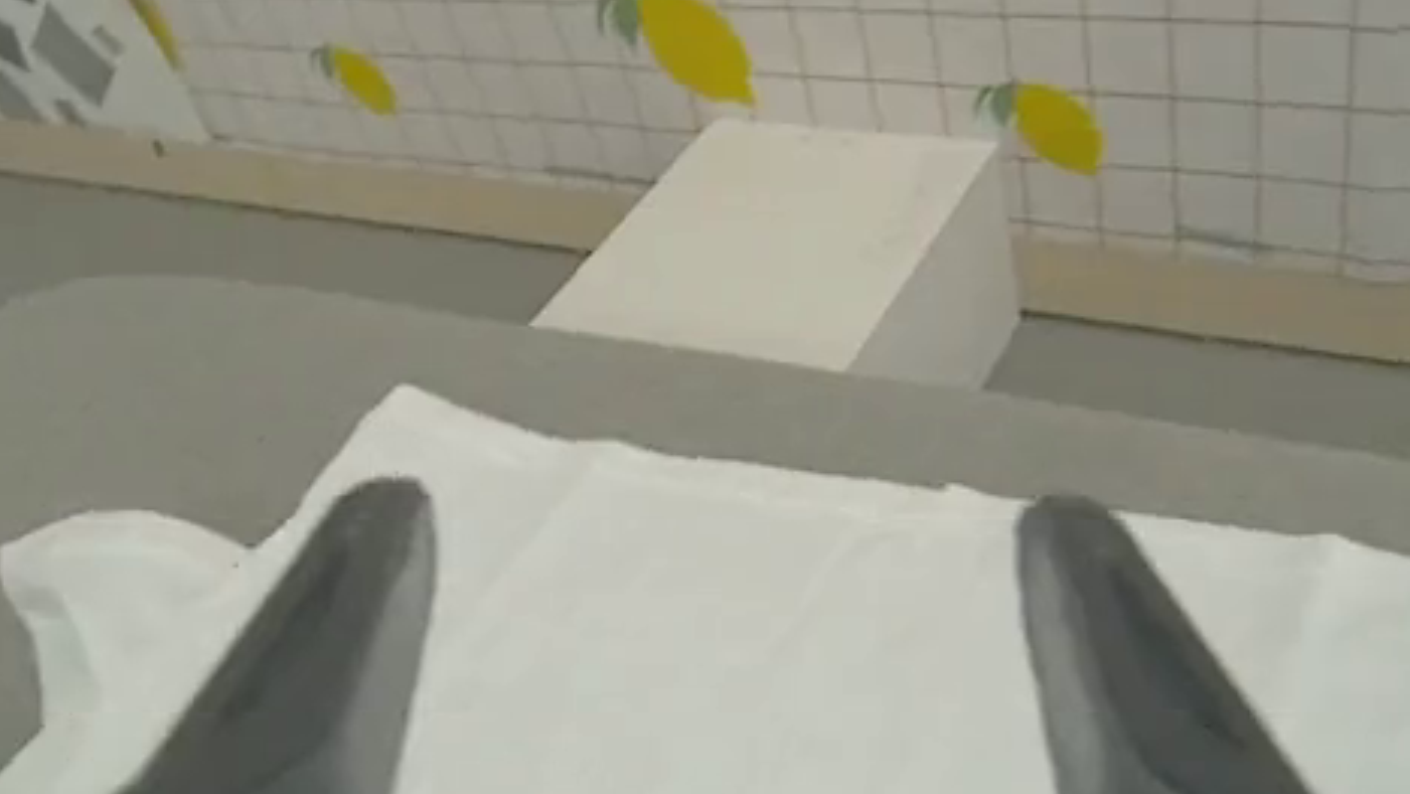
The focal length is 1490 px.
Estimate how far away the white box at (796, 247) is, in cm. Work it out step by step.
Physical span: about 25.4 cm
Edges: (617, 229), (1014, 269)
Apparent span = sqrt((1014 - 617)^2 + (269 - 229)^2) = 399 px
Depth = focal length * physical span / apparent span = 1490 * 25.4 / 399 = 94.9 cm
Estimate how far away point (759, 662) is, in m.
0.37
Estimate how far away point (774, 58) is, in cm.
97.8
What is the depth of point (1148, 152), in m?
0.88
